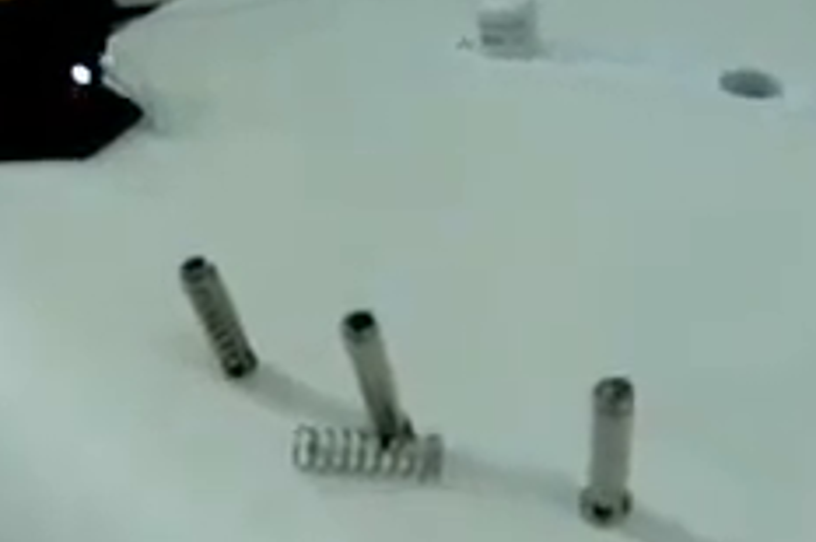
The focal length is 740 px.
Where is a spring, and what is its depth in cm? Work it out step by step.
Pixel: (316, 449)
Endpoints: (292, 447), (442, 459)
Apparent span = sqrt((442 - 292)^2 + (459 - 447)^2) = 150 px
True span ≈ 5.6 cm
Distance from the camera = focal length * true span / apparent span = 740 * 5.6 / 150 = 27.6 cm
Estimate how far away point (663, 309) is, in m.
0.274
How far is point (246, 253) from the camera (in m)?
0.383
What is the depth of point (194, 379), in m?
0.320
